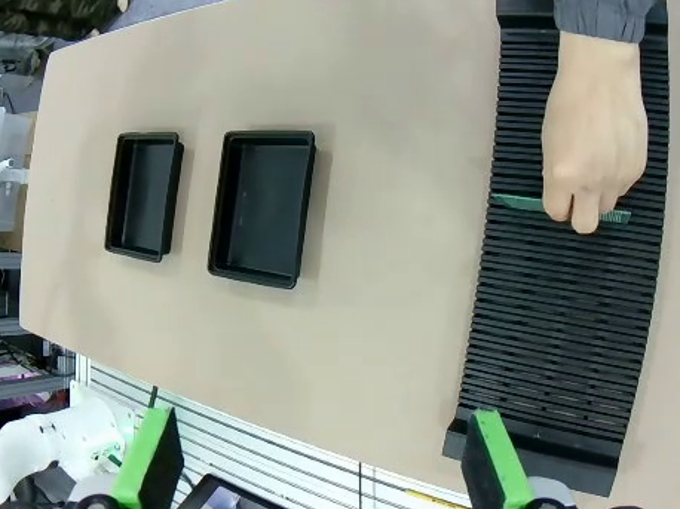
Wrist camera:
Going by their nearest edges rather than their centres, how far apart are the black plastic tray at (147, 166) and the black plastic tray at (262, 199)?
8.5 centimeters
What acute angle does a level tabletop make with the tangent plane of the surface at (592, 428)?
3 deg
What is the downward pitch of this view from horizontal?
61 deg
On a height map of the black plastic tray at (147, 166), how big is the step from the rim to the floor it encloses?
2.8 centimeters
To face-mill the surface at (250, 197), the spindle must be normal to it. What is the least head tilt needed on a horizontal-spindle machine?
88 deg
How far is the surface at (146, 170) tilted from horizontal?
1 deg
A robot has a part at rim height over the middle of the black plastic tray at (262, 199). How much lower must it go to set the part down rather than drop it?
2.7 centimeters
